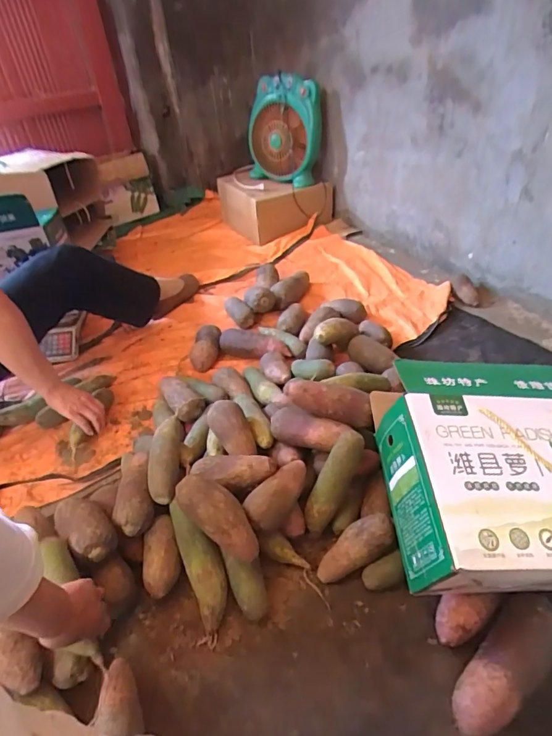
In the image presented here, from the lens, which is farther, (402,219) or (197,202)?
(197,202)

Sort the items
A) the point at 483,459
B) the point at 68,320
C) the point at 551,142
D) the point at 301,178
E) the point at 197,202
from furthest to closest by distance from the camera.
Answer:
the point at 197,202 > the point at 301,178 > the point at 68,320 > the point at 551,142 > the point at 483,459

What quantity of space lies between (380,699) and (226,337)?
0.832 meters

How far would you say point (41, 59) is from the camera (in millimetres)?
1350

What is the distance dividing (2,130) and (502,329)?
1.581 meters

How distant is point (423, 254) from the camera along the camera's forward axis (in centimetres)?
150.1

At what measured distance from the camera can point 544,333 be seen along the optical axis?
122.8 cm

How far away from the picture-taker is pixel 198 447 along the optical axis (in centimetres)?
95.5

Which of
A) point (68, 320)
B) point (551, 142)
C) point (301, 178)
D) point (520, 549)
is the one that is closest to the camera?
point (520, 549)

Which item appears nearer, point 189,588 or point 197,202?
point 189,588

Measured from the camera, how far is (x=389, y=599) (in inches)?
29.20

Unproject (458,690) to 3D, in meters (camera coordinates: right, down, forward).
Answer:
(0.239, 0.423, 0.601)

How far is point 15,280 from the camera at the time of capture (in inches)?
43.63

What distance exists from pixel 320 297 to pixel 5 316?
87.3cm

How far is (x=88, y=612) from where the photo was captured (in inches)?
23.40

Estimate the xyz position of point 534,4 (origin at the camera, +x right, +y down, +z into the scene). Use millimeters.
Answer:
(525, -739, 932)

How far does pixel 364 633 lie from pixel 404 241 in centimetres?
122.9

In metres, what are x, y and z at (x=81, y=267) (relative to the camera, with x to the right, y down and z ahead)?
(-0.450, -0.233, 1.059)

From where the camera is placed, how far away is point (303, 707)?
647 millimetres

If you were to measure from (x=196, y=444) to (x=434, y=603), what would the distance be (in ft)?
1.720

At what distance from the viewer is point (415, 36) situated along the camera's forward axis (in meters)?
1.133

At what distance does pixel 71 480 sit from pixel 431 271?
1.221m

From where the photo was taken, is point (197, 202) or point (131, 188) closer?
point (131, 188)
